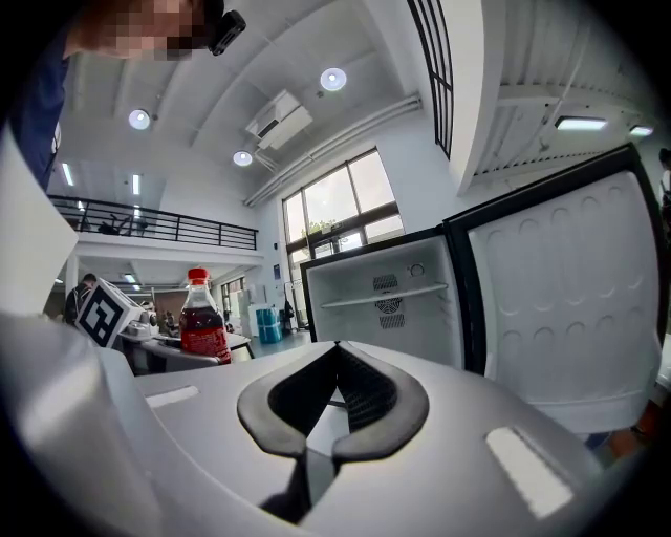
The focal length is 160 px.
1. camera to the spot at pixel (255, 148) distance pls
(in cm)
371.5 centimetres
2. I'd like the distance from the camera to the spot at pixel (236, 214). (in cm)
459.8 centimetres
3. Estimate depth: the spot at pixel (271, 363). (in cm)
6.8 centimetres
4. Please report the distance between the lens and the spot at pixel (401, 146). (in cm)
291.3 centimetres
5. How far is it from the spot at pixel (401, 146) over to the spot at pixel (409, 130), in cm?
48.7 centimetres
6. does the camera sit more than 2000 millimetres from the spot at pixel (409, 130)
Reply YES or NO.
YES
